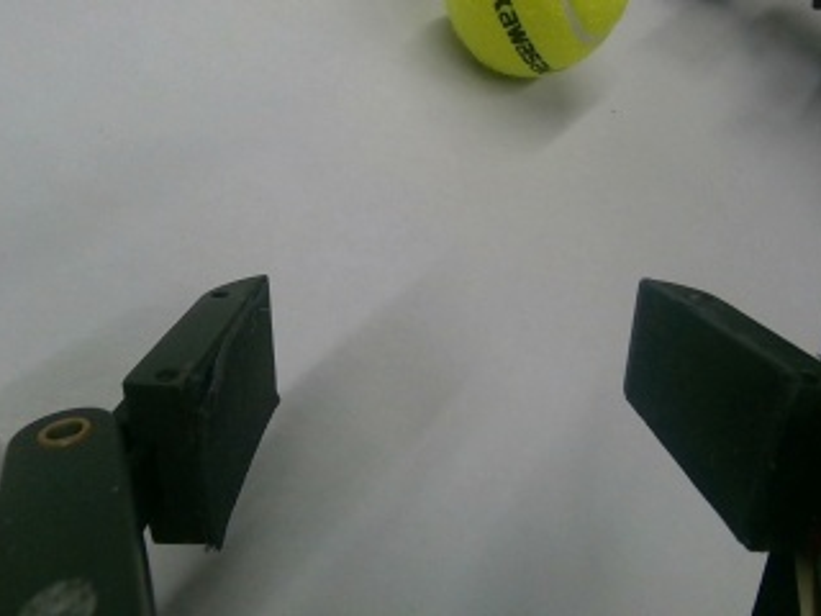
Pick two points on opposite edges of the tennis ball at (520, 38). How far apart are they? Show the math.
Physical span ~ 5.0 cm
Opposite edges: (460, 38), (604, 38)
Apparent span = 604 - 460 = 144 px
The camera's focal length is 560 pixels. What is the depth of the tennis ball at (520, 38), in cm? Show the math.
Depth = focal length * physical span / apparent span = 560 * 5.0 / 144 = 19.4 cm
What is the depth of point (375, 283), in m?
0.15
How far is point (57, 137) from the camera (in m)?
0.15
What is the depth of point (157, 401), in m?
0.07
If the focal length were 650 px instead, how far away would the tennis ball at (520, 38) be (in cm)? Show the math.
Depth = focal length * physical span / apparent span = 650 * 5.0 / 144 = 22.6 cm
